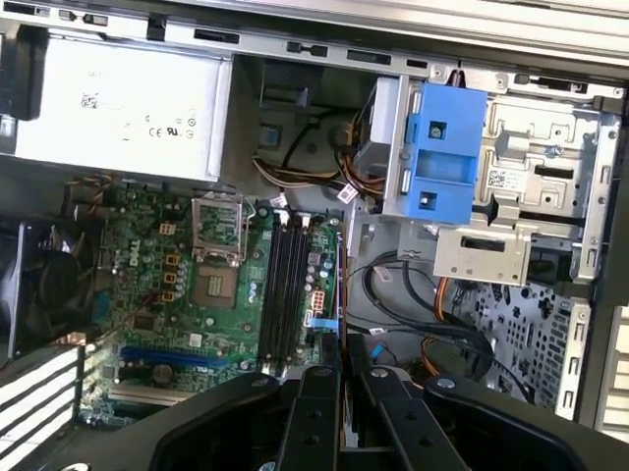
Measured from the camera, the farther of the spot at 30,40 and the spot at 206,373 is the spot at 206,373.
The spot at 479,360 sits 35.2 cm from the camera.
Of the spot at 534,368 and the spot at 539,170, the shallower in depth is the spot at 539,170.
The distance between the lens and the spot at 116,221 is 38.4 cm.
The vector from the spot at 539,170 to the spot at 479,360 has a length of 18.8 cm.
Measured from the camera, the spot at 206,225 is 38.6 cm away.
